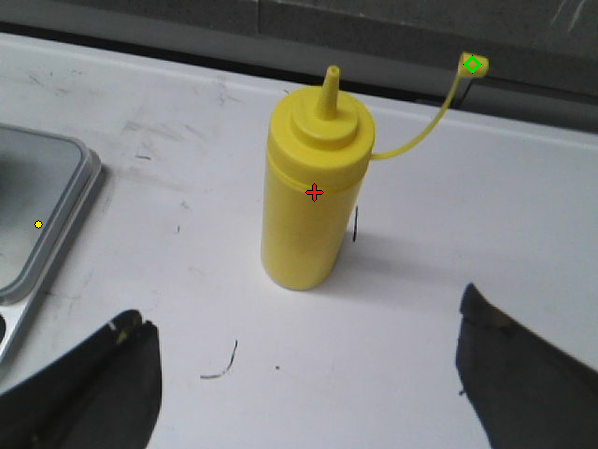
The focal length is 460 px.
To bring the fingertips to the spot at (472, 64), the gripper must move 8 centimetres to the right, 6 centimetres up and 12 centimetres forward.
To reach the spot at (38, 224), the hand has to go left.
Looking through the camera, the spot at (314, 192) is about 26 centimetres away.
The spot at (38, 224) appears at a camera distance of 35 centimetres.
